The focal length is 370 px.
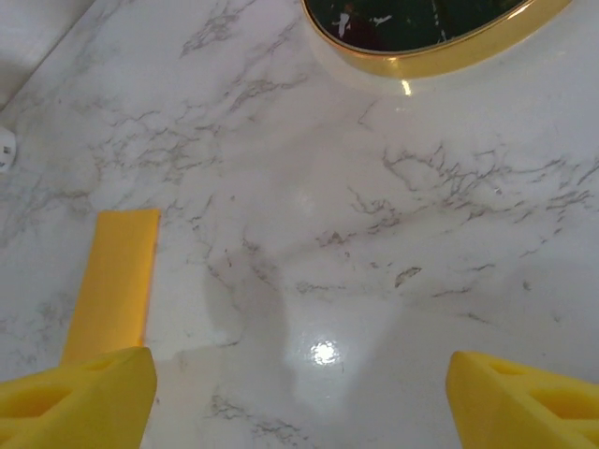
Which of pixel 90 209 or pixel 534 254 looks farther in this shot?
pixel 90 209

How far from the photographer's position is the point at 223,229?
248 mm

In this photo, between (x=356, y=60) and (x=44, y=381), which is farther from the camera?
(x=356, y=60)

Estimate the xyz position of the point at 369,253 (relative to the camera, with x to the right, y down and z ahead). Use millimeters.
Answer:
(35, 13, 186)

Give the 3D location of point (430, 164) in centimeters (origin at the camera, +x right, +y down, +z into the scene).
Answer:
(6.3, -3.0, 17.5)

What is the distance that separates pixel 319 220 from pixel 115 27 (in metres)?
0.339

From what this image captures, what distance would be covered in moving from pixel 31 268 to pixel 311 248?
0.377 meters

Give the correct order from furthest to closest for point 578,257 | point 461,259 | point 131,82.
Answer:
point 131,82 > point 461,259 > point 578,257

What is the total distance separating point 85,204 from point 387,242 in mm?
315

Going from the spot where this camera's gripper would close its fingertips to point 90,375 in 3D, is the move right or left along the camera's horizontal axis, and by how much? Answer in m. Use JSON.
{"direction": "left", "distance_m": 0.043}

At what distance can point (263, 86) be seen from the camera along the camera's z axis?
0.809 feet

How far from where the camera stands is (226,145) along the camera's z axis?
0.258m

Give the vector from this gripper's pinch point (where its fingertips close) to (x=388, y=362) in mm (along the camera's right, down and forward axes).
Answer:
(42, 27, 79)

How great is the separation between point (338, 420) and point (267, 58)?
0.224 meters

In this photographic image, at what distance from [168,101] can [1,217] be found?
1.174ft

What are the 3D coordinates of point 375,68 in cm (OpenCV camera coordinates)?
(4.0, -8.3, 19.1)

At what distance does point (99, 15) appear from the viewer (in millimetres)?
408

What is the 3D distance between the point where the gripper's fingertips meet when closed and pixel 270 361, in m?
0.126

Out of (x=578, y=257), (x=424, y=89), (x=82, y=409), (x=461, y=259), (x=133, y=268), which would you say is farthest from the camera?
(x=133, y=268)

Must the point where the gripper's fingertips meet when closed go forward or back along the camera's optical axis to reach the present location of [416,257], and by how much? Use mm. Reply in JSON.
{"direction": "forward", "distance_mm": 79}

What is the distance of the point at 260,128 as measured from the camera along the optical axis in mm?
242

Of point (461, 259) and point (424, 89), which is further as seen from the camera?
point (424, 89)

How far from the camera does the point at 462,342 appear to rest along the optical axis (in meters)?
0.156

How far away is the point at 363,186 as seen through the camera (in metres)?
0.193

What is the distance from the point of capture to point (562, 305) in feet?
0.455

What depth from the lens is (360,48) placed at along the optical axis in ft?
0.601

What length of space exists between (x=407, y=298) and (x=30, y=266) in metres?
0.434
